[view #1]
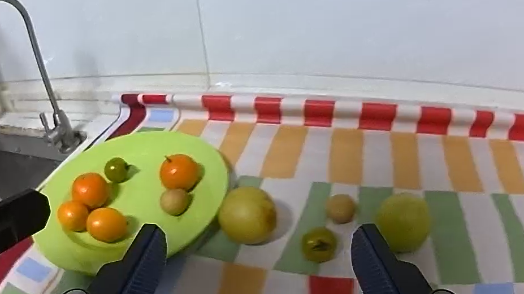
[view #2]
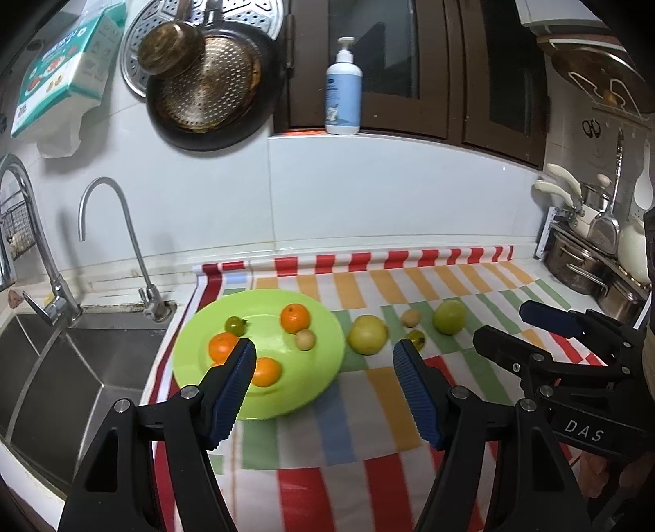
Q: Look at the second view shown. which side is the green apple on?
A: Right.
